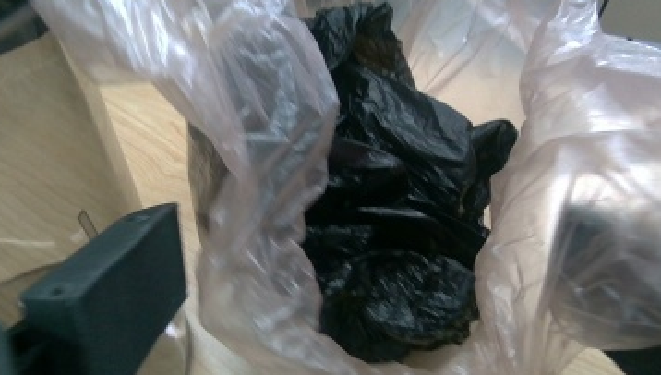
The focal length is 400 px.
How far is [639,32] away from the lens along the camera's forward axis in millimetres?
1196

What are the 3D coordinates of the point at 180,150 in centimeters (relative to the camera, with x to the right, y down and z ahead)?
(-11.4, -2.8, 30.5)

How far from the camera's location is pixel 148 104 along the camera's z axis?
1.173 feet

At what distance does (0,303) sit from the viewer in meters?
0.21

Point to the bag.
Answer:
(257, 130)

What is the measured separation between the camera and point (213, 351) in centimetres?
18.6

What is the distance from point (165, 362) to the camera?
0.582 feet

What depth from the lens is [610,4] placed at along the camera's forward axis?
119.4 cm

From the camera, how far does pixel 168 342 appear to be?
0.18m

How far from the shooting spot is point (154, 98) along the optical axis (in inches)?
14.35

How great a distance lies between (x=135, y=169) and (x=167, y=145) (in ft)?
0.10

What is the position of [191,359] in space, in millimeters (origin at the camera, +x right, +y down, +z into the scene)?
(-65, 80, 184)
